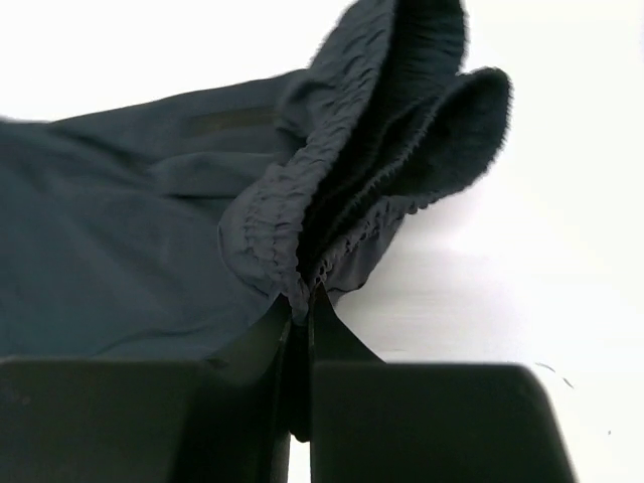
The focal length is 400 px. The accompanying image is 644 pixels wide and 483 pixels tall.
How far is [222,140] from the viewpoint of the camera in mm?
292

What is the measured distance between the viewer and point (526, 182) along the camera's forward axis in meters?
0.278

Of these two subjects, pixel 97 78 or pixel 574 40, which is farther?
pixel 97 78

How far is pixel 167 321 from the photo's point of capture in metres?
0.319

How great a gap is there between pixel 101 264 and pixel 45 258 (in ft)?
0.170

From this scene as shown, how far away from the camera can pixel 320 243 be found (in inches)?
6.14

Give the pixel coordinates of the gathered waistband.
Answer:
(301, 217)

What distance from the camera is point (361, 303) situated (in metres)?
0.312

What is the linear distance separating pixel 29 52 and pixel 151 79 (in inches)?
3.97

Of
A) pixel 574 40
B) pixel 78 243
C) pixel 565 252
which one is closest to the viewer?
pixel 574 40

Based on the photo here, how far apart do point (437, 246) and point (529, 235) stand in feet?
0.217

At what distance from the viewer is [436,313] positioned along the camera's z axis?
0.307 m

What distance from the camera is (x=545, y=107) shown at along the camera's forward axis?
0.266 metres

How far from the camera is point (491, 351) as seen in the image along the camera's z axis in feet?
1.012

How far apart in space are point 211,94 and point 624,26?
0.916 feet

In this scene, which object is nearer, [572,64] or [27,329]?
[572,64]

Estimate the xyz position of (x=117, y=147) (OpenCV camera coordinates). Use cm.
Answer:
(-15.9, -7.8, 30.4)

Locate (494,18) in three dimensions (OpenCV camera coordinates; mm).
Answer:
(114, -152, 258)
